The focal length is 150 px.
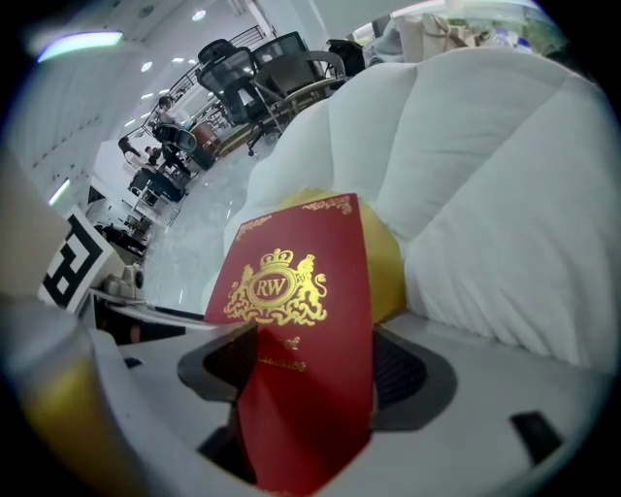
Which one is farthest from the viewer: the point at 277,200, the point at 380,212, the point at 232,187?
the point at 232,187

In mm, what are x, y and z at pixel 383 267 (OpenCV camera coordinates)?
(117, 27, 226)

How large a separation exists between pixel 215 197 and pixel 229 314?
1.54m

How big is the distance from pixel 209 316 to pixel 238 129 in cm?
315.5

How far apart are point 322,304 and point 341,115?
0.40m

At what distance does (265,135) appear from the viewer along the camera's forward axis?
1.46 m

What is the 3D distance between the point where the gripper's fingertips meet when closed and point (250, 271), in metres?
0.06

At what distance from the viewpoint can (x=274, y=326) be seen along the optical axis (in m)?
0.09

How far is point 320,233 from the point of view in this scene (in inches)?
4.34

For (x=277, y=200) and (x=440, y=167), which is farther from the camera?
(x=277, y=200)

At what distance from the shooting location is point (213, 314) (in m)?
0.11

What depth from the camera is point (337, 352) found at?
68 millimetres

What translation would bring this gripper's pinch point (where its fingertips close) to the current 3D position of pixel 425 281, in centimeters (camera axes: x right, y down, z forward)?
(15.2, -1.5, 5.3)

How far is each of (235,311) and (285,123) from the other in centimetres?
202.5

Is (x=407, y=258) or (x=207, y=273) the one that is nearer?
(x=407, y=258)

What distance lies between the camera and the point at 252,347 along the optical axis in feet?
0.25

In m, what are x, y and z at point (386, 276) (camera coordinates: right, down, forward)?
(0.119, 0.040, 0.219)

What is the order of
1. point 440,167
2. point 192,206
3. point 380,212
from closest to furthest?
point 440,167, point 380,212, point 192,206

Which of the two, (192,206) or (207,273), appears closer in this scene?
(207,273)

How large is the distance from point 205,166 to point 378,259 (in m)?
3.26

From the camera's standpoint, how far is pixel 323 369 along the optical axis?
2.58 inches

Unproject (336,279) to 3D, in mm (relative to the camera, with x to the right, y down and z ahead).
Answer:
(15, 18, 92)

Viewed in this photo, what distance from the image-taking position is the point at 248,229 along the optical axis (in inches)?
5.58

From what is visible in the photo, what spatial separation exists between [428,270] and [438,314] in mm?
56

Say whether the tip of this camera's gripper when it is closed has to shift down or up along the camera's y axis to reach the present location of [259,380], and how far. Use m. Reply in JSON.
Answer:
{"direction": "down", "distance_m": 0.029}

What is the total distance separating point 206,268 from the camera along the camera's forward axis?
0.78 metres

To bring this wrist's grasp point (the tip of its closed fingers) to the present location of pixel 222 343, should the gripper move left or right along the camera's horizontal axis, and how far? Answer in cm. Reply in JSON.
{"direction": "left", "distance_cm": 3.2}
